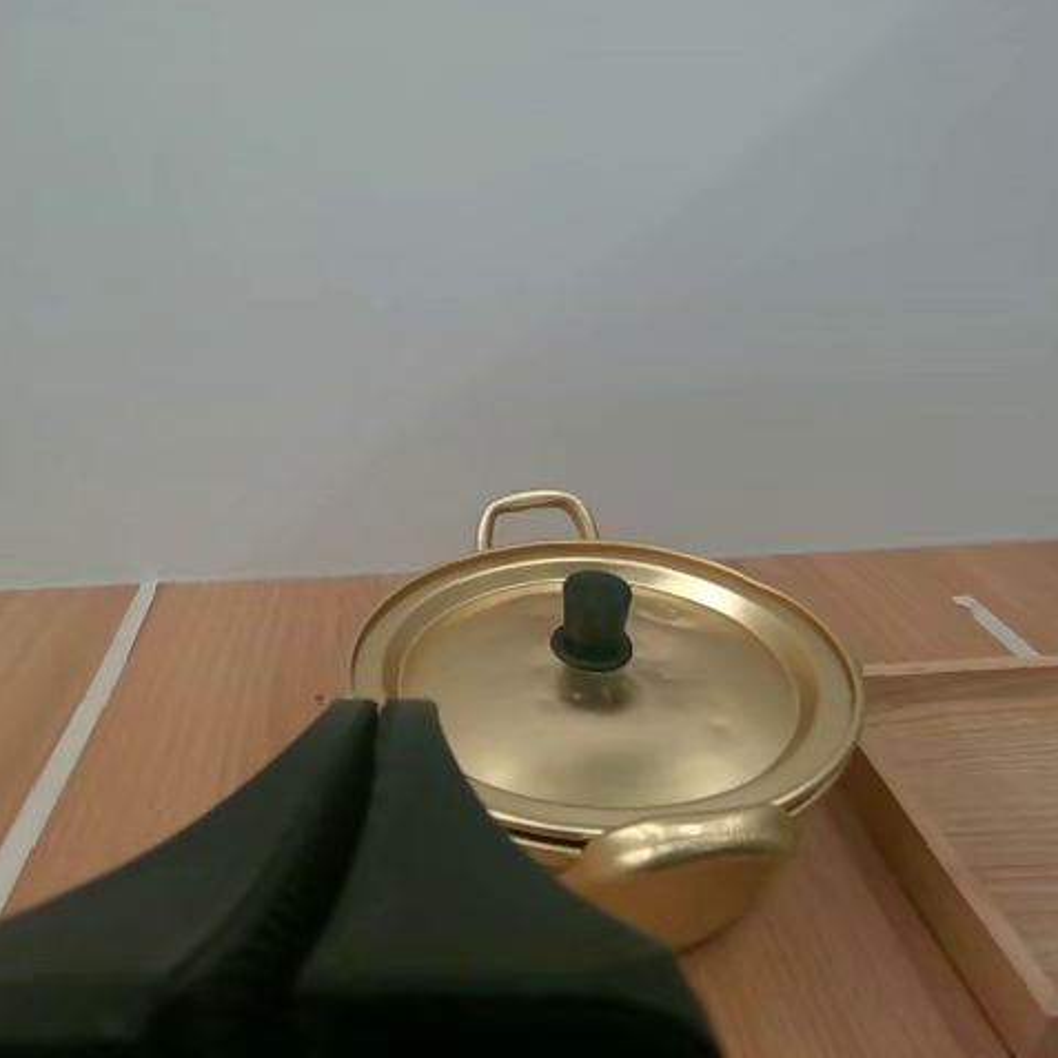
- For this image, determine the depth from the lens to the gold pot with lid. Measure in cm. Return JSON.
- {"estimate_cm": 25.8}
